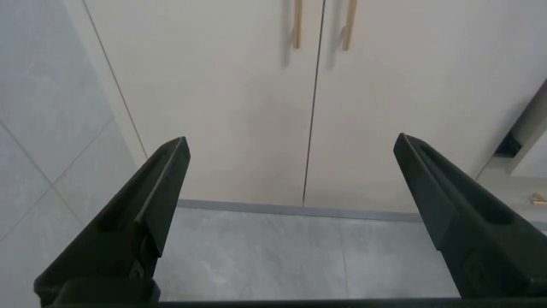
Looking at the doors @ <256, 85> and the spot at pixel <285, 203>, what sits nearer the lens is the doors @ <256, 85>.
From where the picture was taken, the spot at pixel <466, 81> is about 49.0 centimetres away.
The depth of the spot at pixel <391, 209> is 74.5 centimetres.
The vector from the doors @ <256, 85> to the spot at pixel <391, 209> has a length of 49.3 centimetres.
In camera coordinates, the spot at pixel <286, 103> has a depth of 56.1 centimetres.
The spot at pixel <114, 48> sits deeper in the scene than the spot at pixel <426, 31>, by 7.7 centimetres.
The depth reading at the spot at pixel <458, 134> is 56.6 centimetres.
